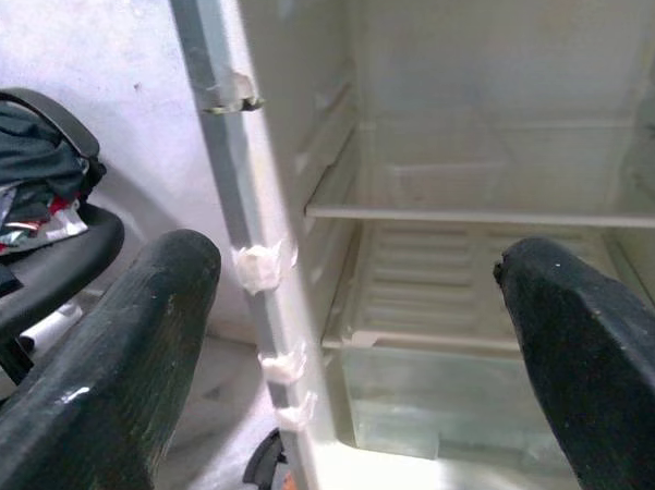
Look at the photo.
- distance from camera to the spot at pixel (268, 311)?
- 37.6 cm
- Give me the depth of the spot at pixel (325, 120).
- 46.0 cm
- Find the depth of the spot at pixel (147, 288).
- 7.0 cm
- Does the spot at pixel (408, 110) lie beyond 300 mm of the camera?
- Yes
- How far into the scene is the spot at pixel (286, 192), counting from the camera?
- 35.9 cm
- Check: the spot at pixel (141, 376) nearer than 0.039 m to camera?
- No
